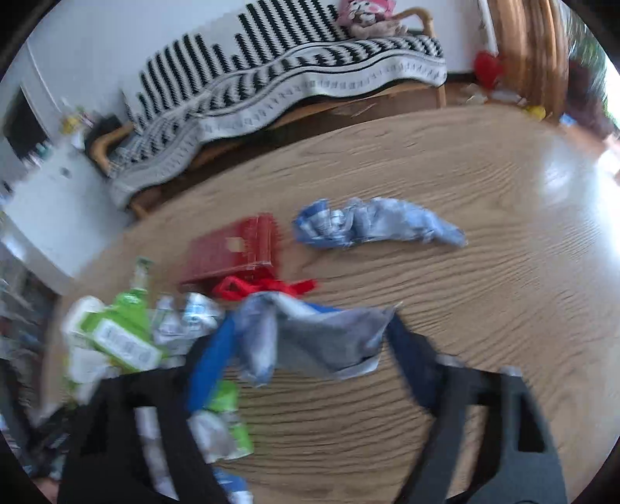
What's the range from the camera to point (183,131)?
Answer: about 73.6 cm
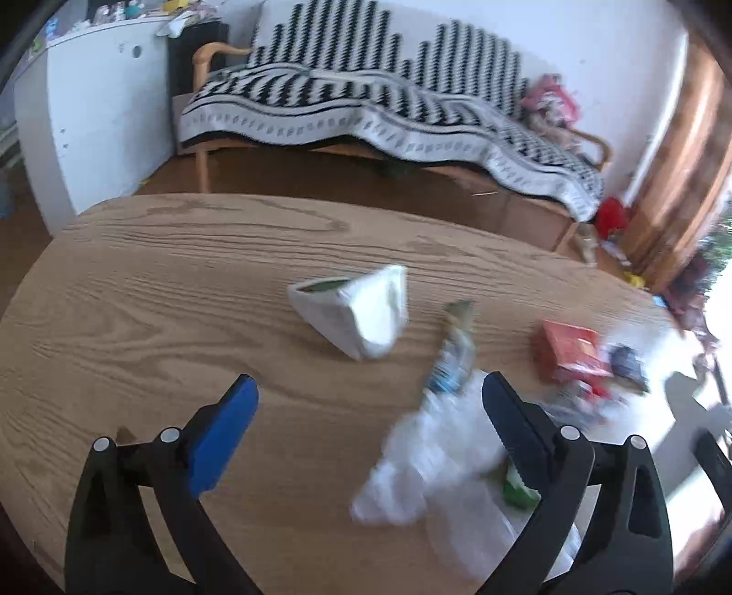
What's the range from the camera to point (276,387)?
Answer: about 17.1 cm
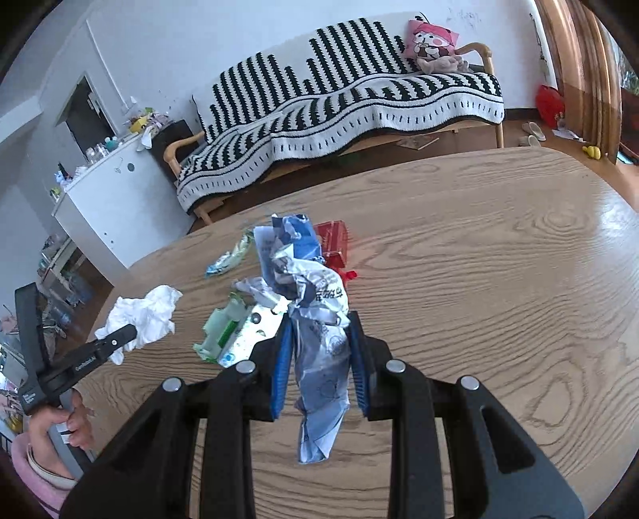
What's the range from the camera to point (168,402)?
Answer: about 5.5 cm
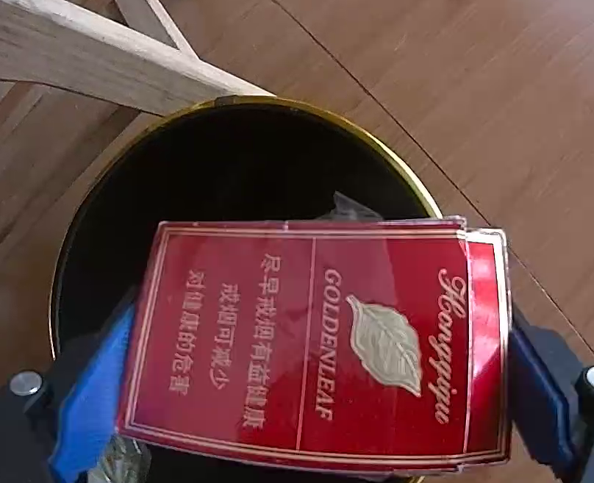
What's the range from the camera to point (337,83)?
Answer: about 55.1 cm
